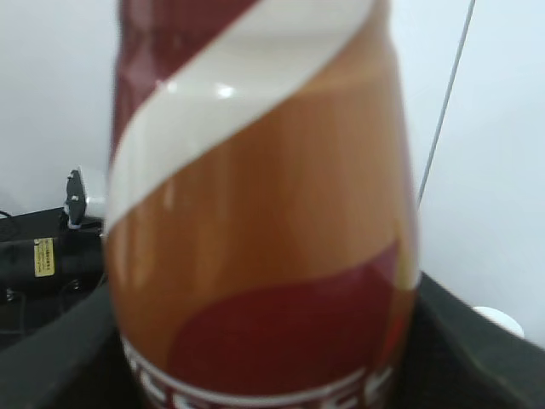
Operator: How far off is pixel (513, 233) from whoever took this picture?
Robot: I'd say 42.3 centimetres.
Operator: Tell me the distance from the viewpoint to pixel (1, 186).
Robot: 49.1 centimetres from the camera.
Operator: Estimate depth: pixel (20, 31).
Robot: The depth is 42.0 centimetres.
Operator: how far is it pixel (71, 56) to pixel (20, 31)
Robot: It's about 5.3 centimetres.
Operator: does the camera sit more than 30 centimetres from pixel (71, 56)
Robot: Yes.
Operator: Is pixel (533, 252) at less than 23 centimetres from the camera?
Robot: No.
